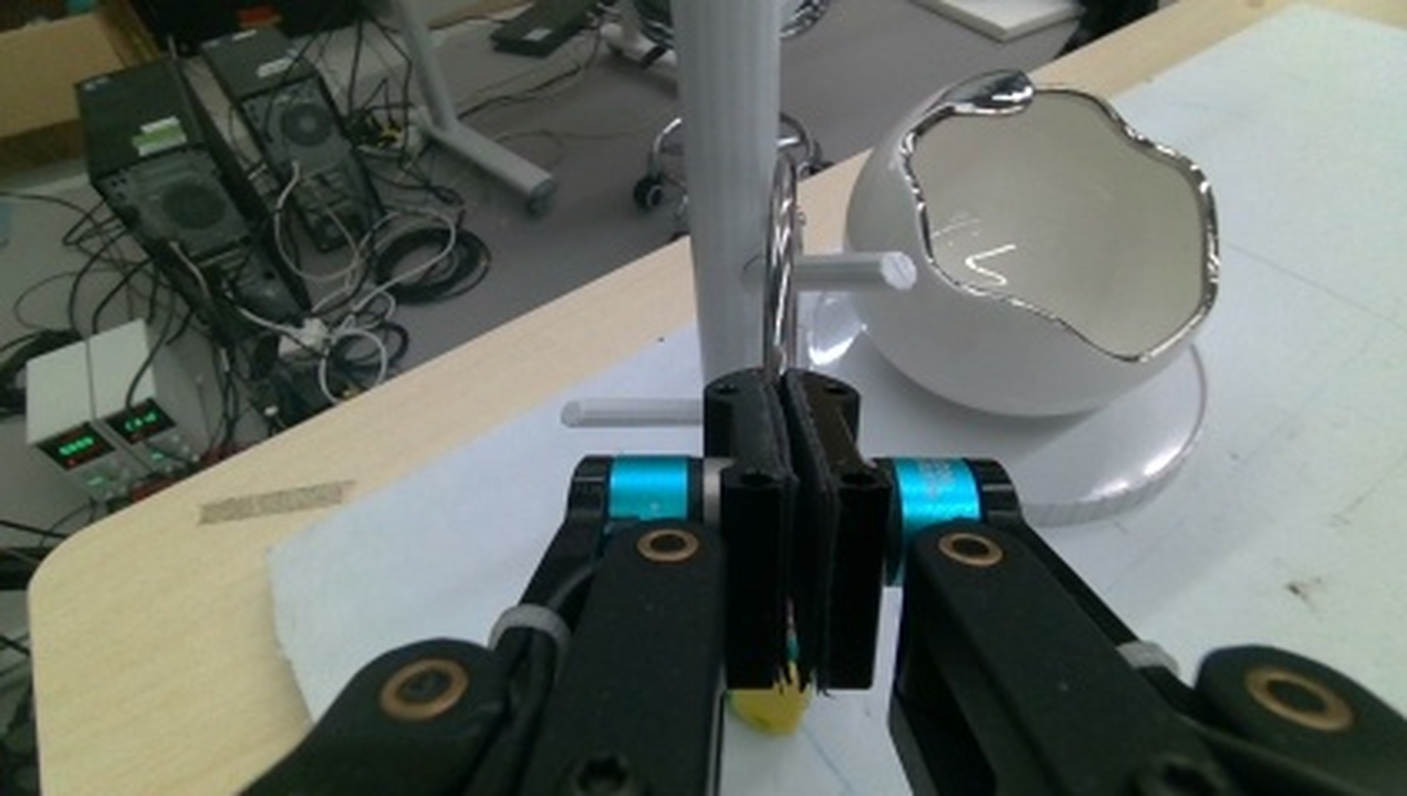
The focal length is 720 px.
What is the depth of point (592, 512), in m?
0.083
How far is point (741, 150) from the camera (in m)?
0.146
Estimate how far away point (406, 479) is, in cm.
30.2
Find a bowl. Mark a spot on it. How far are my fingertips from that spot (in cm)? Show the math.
Where the fingertips would meet: pixel (765, 445), depth ≈ 11.4 cm
Bowl: pixel (1046, 213), depth ≈ 30.1 cm
Forward = object depth − fingertip depth = 30.1 − 11.4 = 18.7 cm
Right of the fingertips ≈ 13.4 cm
Down from the fingertips ≈ -8.5 cm
Straight-line distance = √(forward² + right² + down²) = √(18.7² + 13.4² + (-8.5)²) = 24.5 cm
